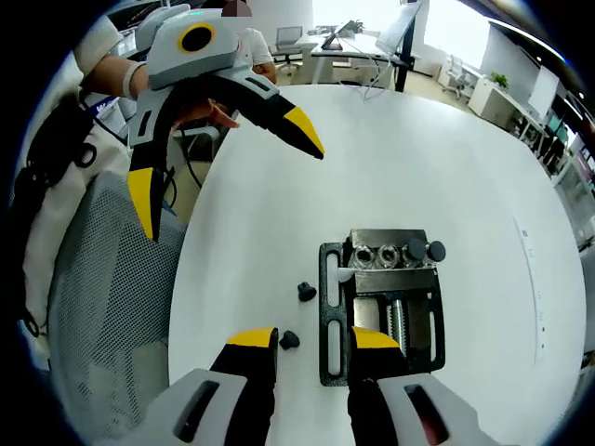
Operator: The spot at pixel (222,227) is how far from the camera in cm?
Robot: roughly 23.8 centimeters
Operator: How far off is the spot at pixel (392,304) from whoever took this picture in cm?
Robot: roughly 15.4 centimeters
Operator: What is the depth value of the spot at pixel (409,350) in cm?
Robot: roughly 13.9 centimeters
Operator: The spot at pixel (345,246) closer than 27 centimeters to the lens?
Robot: yep
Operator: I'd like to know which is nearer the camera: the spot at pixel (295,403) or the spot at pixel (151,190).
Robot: the spot at pixel (151,190)
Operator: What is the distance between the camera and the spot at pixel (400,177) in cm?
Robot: roughly 26.6 centimeters
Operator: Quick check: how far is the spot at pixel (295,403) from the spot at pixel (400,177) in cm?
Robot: roughly 32.2 centimeters
